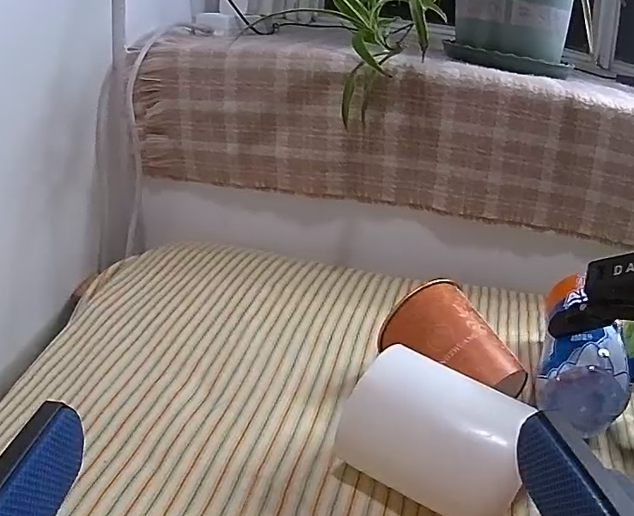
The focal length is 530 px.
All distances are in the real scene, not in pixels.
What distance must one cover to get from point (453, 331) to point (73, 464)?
25.6cm

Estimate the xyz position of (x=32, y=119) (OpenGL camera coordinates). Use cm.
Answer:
(-22.6, 11.2, -36.9)

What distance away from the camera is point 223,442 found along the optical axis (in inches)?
11.60

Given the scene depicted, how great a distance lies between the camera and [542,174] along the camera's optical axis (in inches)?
17.16

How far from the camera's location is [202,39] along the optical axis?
49.8 cm

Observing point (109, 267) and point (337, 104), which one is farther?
point (109, 267)

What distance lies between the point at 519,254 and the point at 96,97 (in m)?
0.425

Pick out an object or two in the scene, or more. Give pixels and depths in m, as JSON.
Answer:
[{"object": "potted plant", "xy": [515, 9], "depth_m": 0.462}, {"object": "white cup", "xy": [429, 435], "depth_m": 0.236}, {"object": "striped cloth", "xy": [165, 491], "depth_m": 0.258}, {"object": "orange paper cup", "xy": [453, 333], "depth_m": 0.316}, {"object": "plaid-covered ledge", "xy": [465, 139], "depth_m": 0.438}]

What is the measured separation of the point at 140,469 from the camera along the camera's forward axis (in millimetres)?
270

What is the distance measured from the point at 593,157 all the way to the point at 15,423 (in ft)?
1.626

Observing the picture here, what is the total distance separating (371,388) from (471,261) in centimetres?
26.9

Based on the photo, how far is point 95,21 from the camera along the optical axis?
0.420m

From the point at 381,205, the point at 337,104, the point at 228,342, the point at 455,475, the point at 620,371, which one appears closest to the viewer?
the point at 455,475

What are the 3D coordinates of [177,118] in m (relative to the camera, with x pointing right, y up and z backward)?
(-0.132, 0.133, -0.479)

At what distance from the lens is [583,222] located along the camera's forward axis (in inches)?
17.52

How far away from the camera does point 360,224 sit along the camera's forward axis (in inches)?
19.64

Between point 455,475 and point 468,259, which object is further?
point 468,259

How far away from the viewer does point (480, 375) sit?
29.6cm
